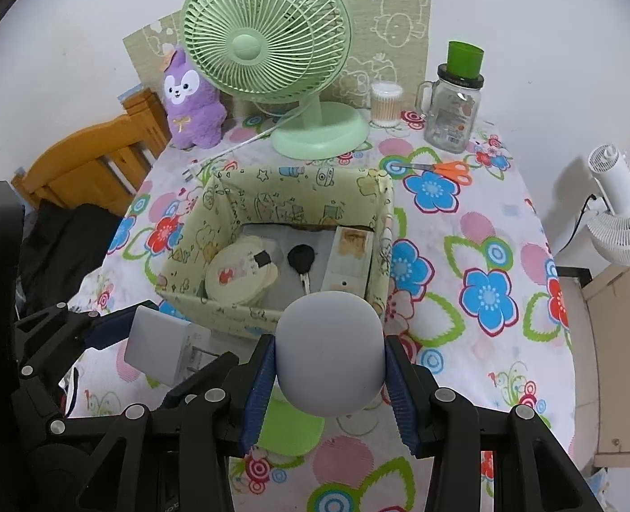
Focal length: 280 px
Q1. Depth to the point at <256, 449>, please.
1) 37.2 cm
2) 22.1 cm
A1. 2

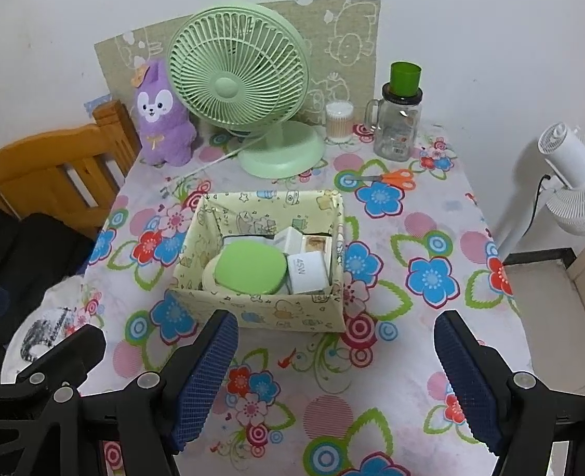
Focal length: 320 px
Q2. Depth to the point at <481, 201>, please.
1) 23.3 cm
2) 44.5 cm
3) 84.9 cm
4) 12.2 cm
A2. 3

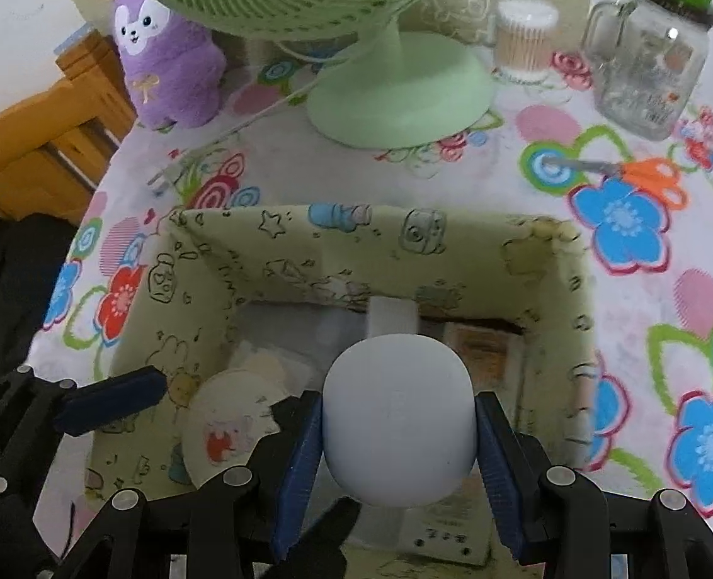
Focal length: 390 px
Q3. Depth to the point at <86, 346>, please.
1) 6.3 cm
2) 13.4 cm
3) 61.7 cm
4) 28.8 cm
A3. 4

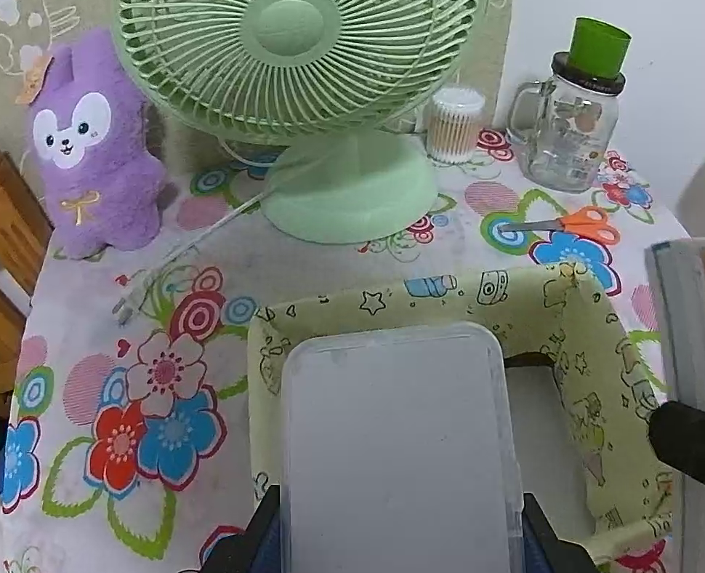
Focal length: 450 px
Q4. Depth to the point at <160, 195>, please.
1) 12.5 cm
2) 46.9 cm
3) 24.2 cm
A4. 2

